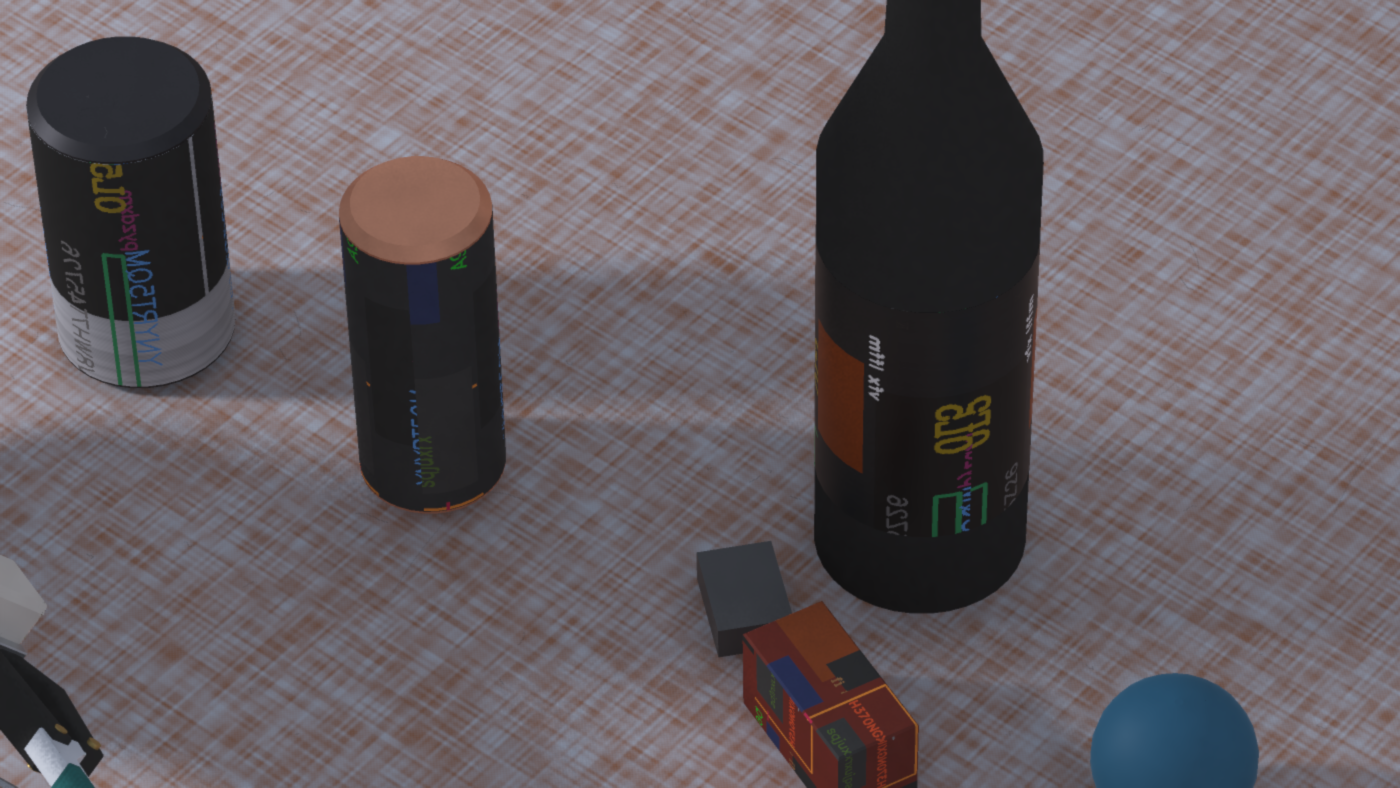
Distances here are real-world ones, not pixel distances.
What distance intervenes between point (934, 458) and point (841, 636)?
0.069 m

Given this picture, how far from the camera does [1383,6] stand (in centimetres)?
209.7

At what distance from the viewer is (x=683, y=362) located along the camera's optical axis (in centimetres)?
196.3

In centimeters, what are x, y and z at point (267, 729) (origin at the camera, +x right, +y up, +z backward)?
(-15.0, -11.6, -184.1)

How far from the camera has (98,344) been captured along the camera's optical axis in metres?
1.939

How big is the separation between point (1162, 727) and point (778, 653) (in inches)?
5.41

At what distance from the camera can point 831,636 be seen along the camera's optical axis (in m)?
1.818

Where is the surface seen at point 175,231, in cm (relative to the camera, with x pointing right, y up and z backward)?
(-18.8, 5.8, -190.2)

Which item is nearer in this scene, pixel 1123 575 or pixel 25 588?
pixel 25 588

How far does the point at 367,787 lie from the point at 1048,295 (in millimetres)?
341

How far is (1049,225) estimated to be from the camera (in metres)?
2.012

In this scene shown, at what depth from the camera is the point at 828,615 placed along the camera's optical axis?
1.825m

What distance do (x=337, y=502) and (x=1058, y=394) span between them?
0.268m

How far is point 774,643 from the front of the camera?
181.6cm

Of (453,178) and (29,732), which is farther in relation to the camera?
(453,178)

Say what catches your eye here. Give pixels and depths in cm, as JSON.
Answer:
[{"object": "box", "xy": [827, 704], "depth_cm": 179.7}]

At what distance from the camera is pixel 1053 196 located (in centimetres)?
202.3
